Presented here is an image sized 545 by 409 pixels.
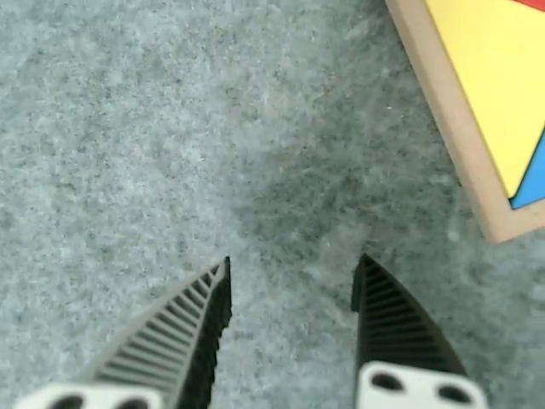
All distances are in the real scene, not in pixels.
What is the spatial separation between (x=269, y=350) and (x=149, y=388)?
7.2 cm

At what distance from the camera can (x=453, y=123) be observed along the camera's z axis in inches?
5.05

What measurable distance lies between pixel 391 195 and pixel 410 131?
2.3 centimetres

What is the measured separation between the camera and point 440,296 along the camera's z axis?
13.4 cm

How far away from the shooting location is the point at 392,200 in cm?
13.6

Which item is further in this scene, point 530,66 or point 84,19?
point 84,19

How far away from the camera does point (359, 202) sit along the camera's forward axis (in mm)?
137

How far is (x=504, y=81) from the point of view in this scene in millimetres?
126

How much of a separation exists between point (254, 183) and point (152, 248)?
0.150 ft

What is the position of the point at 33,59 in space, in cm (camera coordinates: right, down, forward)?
(-9.0, -5.5, 15.2)

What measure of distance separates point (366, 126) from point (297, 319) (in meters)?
0.073

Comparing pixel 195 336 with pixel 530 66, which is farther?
pixel 530 66

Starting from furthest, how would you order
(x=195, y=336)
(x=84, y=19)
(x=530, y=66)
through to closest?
1. (x=84, y=19)
2. (x=530, y=66)
3. (x=195, y=336)

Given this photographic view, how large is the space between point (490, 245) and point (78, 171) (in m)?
0.151

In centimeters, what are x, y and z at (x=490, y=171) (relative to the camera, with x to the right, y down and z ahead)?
(7.4, -0.9, 12.7)

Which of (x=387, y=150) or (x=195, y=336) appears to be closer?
(x=195, y=336)

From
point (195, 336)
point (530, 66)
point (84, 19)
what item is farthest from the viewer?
point (84, 19)

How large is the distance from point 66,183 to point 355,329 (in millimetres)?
120

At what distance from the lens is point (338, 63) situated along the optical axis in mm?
139

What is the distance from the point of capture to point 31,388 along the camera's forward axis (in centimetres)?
15.2

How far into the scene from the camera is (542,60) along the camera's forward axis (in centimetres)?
12.4

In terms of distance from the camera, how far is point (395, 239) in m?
0.136

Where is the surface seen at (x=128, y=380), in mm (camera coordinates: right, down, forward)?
(-27, 36, 78)
